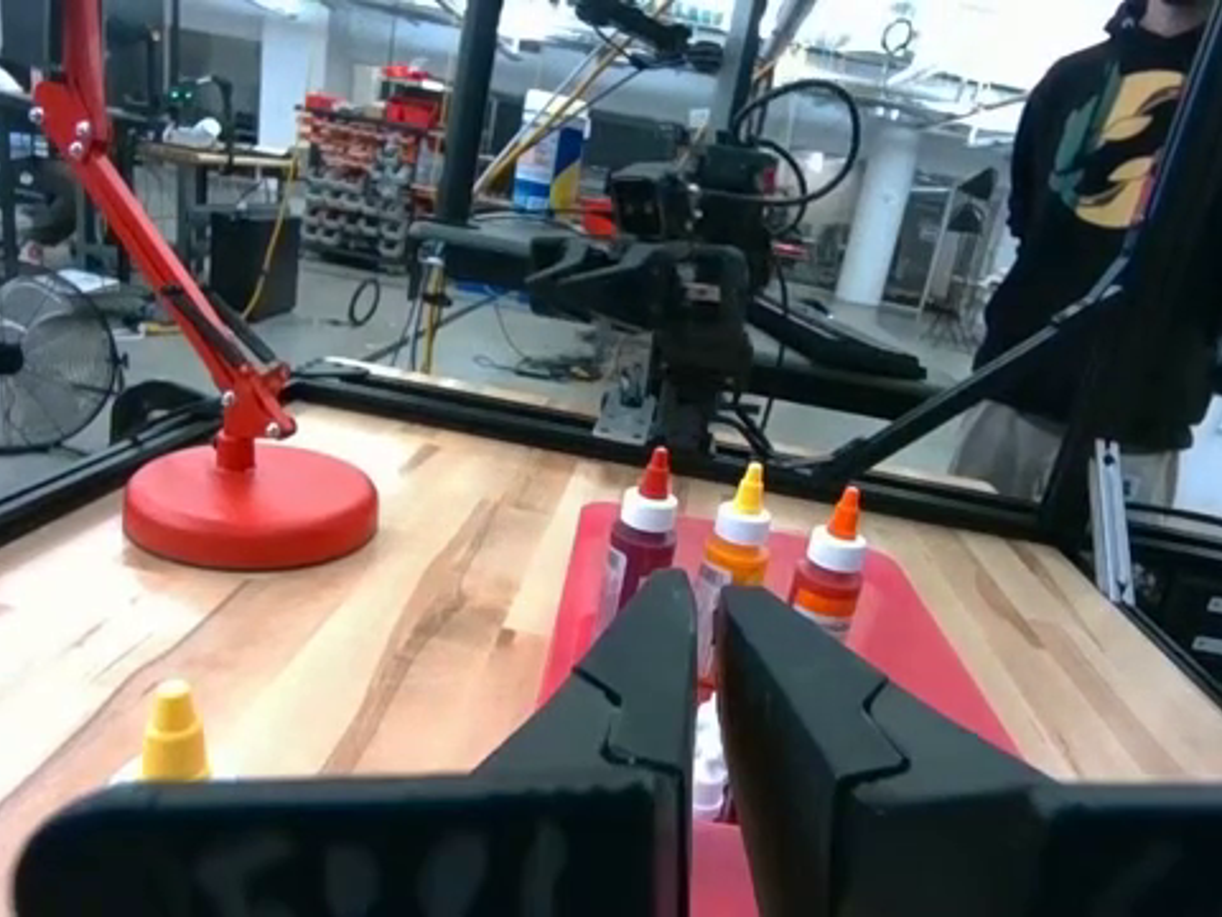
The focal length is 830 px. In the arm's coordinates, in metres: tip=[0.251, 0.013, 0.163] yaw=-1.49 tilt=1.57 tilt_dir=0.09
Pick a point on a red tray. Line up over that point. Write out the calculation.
Red tray: at (933, 673)
Spot straight below the gripper: below the picture
Offset right in the picture ≈ 0.196 m
Offset up in the picture ≈ 0.316 m
Picture right, in the arm's axes = (cos(yaw), sin(yaw)) = (cos(-1.49), sin(-1.49)) = (0.081, -0.997)
Picture up, in the arm's axes = (-sin(yaw), cos(yaw)) = (0.997, 0.081)
Move = offset right × picture right + offset up × picture up = 0.196 × (0.081, -0.997) + 0.316 × (0.997, 0.081) = (0.331, -0.170) m
Goal = tip + move = (0.251, 0.013) + (0.331, -0.170) = (0.582, -0.157) m
Length of the move = √(0.331² + (-0.170)²) = 0.372 m
Lined up before the move (within 0.02 m)? 0.372 ≥ 0.02, so no
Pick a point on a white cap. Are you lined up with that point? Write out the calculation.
White cap: at (831, 551)
Spot straight below the gripper: below the picture
Offset right in the picture ≈ 0.108 m
Offset up in the picture ≈ 0.287 m
Picture right, in the arm's axes = (cos(yaw), sin(yaw)) = (cos(-1.49), sin(-1.49)) = (0.081, -0.997)
Picture up, in the arm's axes = (-sin(yaw), cos(yaw)) = (0.997, 0.081)
Move = offset right × picture right + offset up × picture up = 0.108 × (0.081, -0.997) + 0.287 × (0.997, 0.081) = (0.295, -0.084) m
Goal = tip + move = (0.251, 0.013) + (0.295, -0.084) = (0.546, -0.071) m
Length of the move = √(0.295² + (-0.084)²) = 0.307 m
Lined up (within 0.02 m)? 0.307 ≥ 0.02, so no
